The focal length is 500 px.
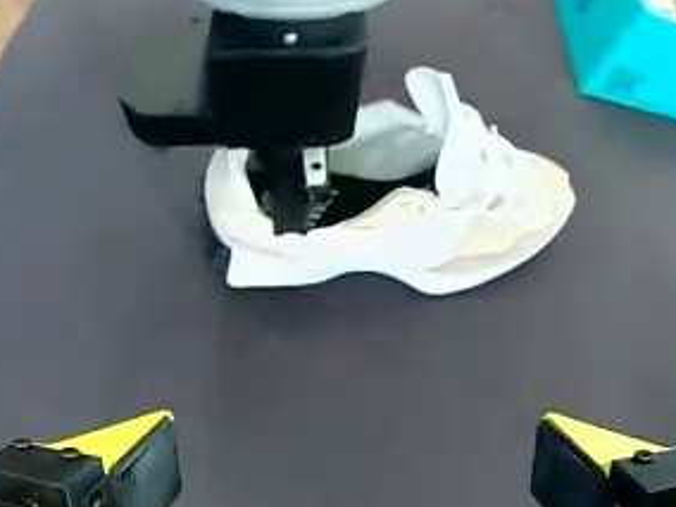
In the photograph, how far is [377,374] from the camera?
36.4cm

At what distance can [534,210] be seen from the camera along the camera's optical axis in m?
0.358

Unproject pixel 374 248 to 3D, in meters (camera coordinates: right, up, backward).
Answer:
(0.024, 0.003, -0.324)

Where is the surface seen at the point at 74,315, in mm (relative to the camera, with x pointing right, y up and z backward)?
(-207, -50, -355)

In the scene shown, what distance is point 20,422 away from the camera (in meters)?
0.320

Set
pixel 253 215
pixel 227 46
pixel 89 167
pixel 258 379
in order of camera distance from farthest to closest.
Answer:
pixel 89 167, pixel 258 379, pixel 253 215, pixel 227 46

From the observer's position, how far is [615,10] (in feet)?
1.327

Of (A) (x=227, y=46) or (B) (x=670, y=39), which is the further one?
(B) (x=670, y=39)

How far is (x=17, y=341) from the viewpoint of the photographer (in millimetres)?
341

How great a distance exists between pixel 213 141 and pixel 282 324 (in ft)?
0.600

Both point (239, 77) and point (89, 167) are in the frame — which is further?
point (89, 167)

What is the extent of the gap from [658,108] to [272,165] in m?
0.489

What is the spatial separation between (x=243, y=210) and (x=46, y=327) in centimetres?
20.1

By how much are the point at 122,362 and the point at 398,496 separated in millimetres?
226

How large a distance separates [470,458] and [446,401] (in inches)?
1.92

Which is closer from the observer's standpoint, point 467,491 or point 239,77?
point 239,77

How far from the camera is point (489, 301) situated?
1.289 ft

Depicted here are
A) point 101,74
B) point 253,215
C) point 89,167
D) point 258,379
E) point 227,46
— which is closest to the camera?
point 227,46

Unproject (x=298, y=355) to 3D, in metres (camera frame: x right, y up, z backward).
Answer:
(-0.029, -0.075, -0.364)

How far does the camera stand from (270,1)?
140 millimetres

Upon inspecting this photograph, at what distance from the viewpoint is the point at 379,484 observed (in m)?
0.336

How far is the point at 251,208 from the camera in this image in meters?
0.298

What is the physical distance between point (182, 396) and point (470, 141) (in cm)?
27.2
